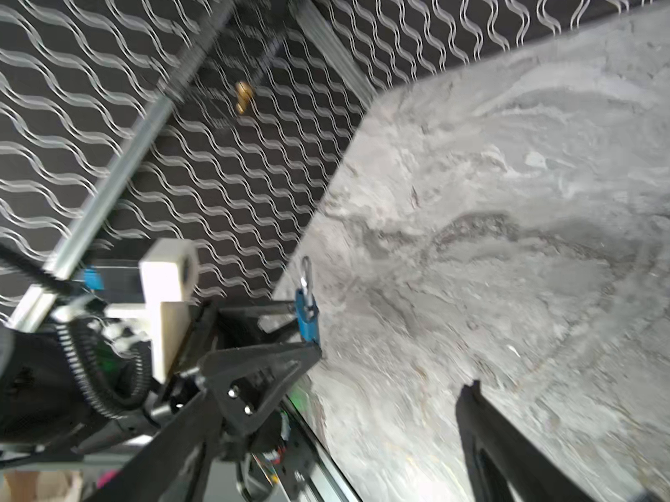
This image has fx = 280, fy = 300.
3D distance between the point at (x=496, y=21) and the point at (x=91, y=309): 70.4 centimetres
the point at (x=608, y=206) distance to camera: 30.7 centimetres
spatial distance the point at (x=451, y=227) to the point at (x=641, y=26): 34.0 centimetres
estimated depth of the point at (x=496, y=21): 50.7 centimetres
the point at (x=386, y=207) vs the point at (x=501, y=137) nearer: the point at (x=501, y=137)
